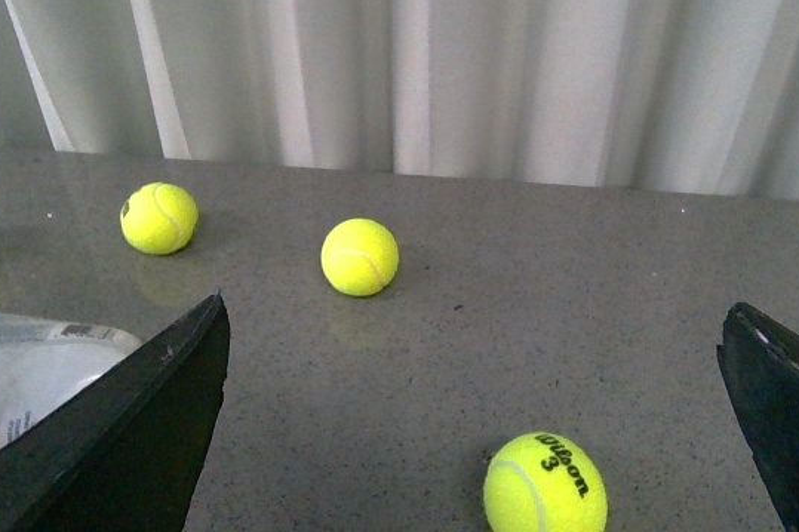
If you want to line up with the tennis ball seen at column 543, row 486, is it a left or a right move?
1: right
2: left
1
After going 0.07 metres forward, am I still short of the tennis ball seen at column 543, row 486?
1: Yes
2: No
1
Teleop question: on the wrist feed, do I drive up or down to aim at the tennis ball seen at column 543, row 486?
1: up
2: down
2
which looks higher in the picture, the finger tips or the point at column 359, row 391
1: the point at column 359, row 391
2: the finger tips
2
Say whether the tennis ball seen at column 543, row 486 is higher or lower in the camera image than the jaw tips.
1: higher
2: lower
2
